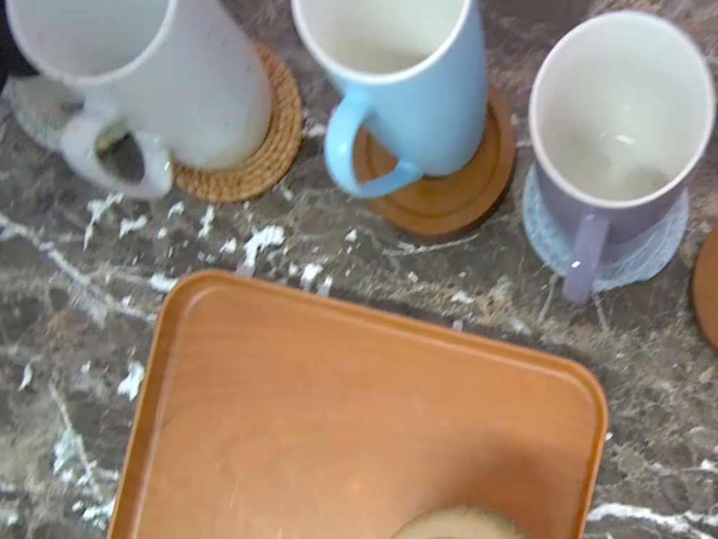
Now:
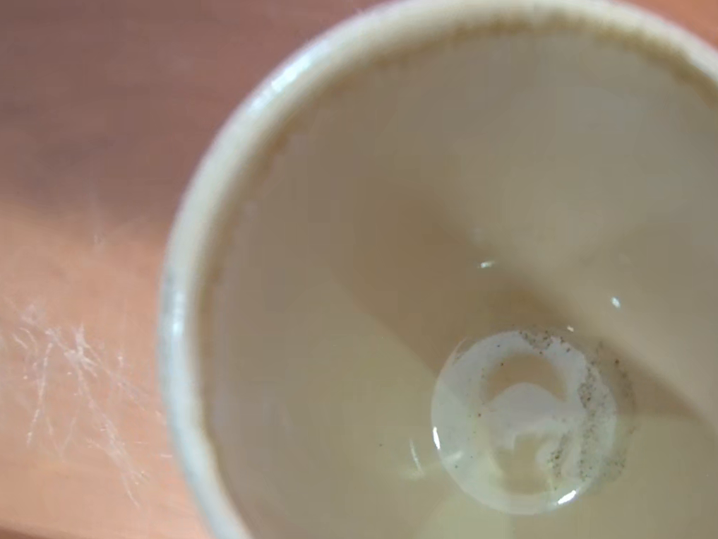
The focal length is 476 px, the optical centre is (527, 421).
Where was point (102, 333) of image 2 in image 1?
[289, 533]
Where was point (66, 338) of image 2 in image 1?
[273, 534]
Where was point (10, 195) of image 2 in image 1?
[255, 469]
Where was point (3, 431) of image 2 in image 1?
out of view
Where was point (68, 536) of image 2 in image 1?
out of view
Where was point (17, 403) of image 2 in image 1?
out of view
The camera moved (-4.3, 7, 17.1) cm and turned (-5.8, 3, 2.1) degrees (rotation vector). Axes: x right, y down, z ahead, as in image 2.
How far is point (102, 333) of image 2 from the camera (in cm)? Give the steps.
In image 1: (289, 533)
Lens distortion: small, but non-square pixels can throw off triangulation
Depth ≈ 14.9 cm
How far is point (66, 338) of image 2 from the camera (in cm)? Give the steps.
In image 1: (273, 534)
Lens distortion: small, but non-square pixels can throw off triangulation
Depth ≈ 14.9 cm
